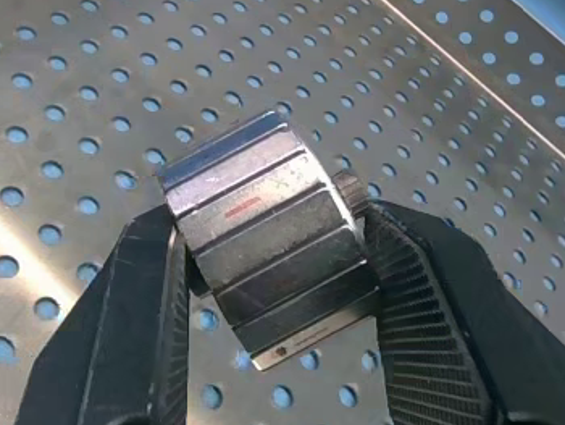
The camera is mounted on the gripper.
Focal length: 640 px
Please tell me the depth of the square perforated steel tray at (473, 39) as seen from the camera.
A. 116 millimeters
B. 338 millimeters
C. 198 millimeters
B. 338 millimeters
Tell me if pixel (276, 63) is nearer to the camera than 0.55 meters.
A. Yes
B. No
A. Yes
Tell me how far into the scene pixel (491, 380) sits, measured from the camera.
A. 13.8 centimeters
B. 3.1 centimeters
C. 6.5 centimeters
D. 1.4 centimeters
C. 6.5 centimeters
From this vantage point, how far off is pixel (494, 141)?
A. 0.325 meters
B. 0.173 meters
A. 0.325 meters
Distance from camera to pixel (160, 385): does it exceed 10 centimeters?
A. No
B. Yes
A. No
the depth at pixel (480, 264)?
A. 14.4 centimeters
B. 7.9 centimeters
B. 7.9 centimeters
